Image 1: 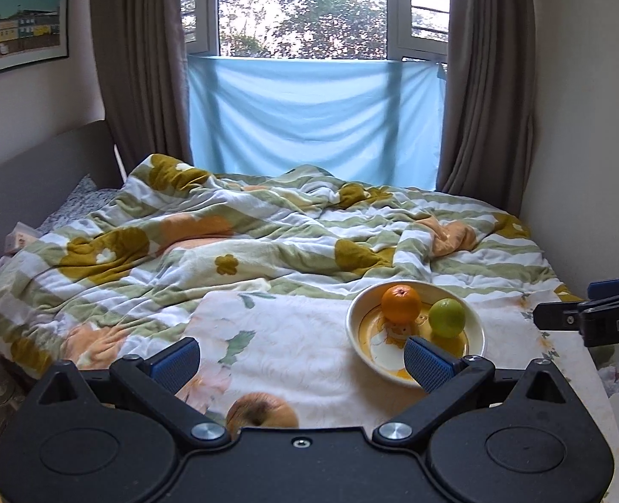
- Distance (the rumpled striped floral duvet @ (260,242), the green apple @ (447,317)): 23.5 inches.
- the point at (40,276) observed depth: 26.1 inches.
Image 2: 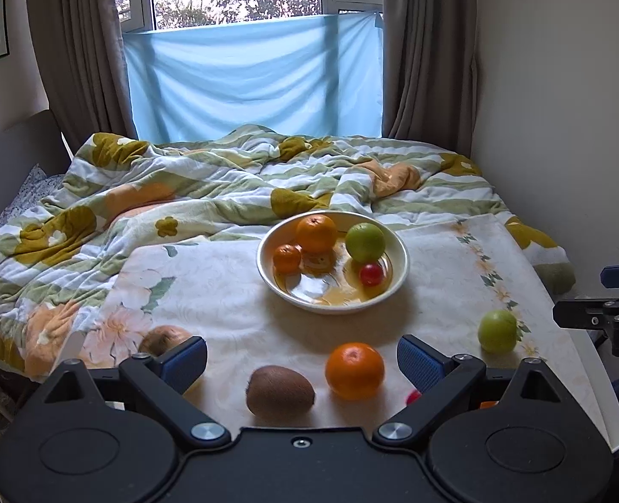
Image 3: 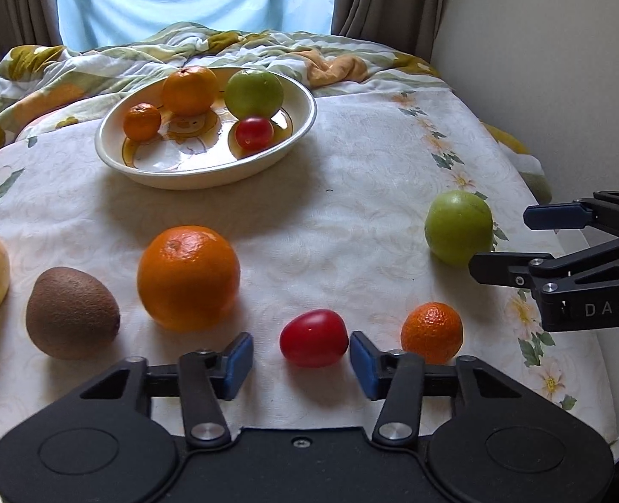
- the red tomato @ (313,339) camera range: 5.8 inches.
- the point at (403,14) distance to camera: 40.5 inches.
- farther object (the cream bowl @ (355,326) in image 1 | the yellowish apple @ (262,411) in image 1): The cream bowl.
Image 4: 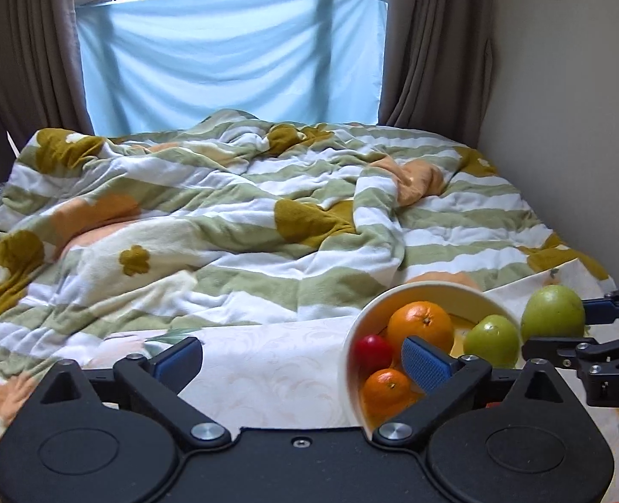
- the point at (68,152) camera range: 25.8 inches.
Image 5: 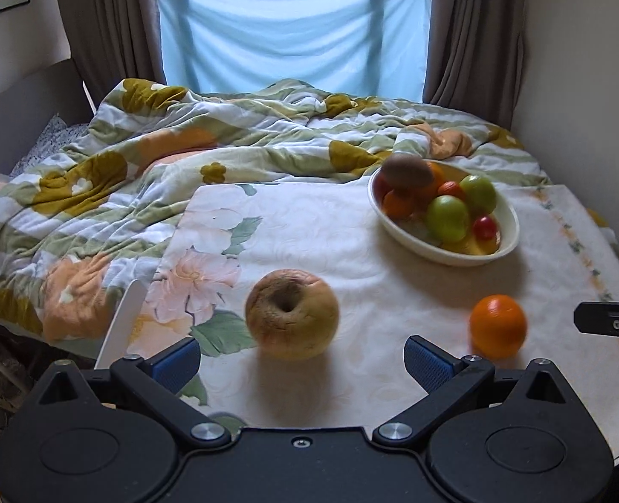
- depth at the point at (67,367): 2.9 inches.
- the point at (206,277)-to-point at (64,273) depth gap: 9.4 inches.
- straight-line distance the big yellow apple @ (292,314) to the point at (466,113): 53.8 inches.
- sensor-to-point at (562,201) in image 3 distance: 24.1 inches.
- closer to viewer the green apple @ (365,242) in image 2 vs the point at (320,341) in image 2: The point at (320,341) in image 2.
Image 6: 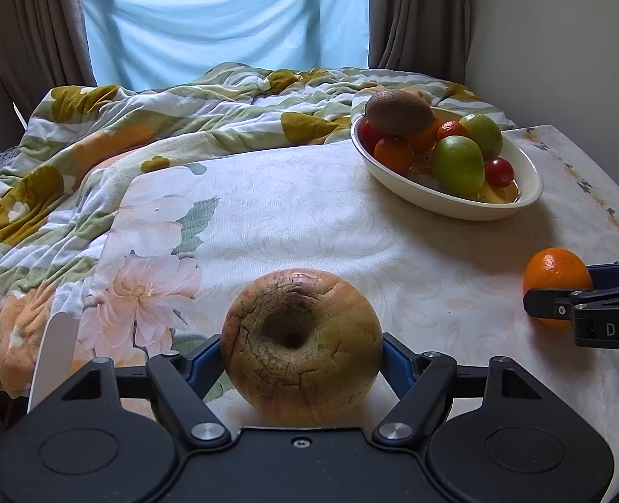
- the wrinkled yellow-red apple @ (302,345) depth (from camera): 4.4 inches.
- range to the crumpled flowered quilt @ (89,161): 25.0 inches.
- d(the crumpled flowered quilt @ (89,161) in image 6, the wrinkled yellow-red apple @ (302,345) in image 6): 31.6 inches.
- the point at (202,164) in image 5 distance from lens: 29.0 inches.
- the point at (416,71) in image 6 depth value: 48.9 inches.
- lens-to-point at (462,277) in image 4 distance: 20.7 inches.
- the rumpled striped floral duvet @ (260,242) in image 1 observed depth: 34.5 inches.
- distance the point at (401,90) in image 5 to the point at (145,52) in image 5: 48.7 inches.
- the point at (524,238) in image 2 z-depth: 23.9 inches.
